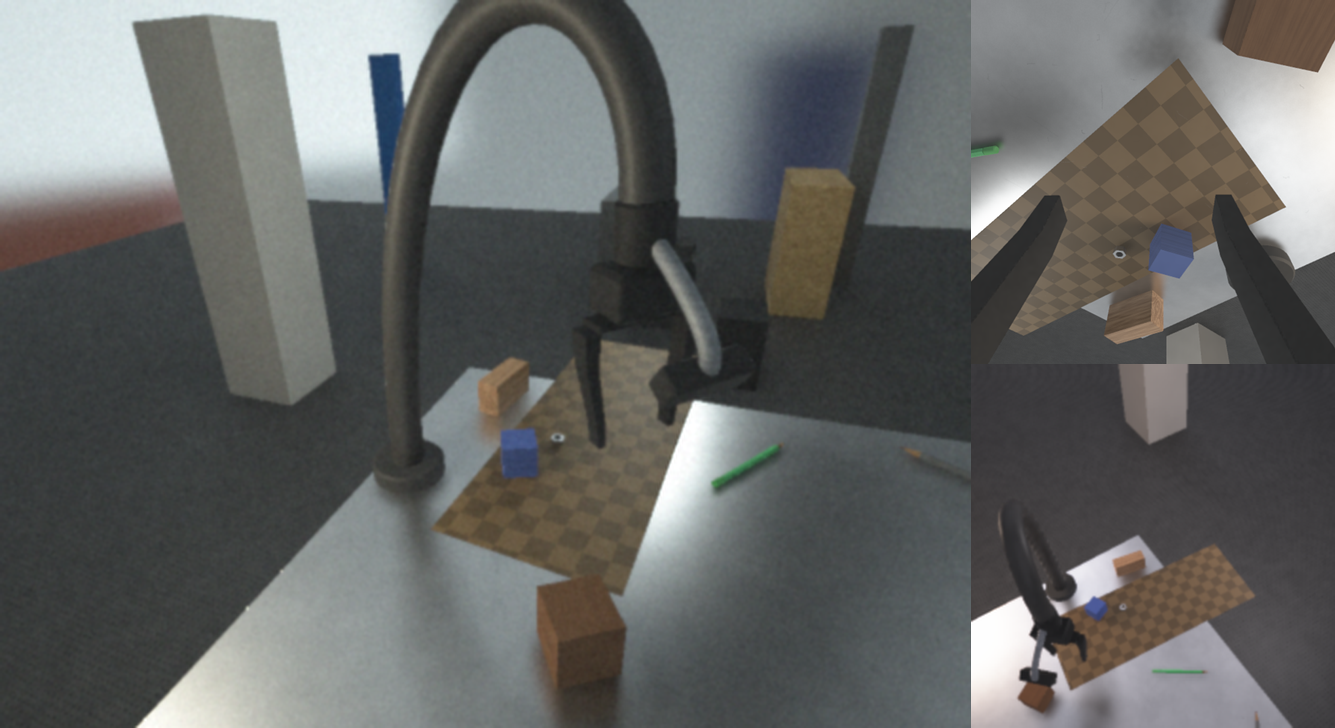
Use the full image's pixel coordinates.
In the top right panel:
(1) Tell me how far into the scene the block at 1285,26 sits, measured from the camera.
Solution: 15.5 centimetres
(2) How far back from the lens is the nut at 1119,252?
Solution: 36.6 centimetres
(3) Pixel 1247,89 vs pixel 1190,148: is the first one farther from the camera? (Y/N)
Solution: N
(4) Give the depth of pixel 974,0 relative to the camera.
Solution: 20.1 centimetres
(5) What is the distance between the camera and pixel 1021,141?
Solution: 27.2 centimetres
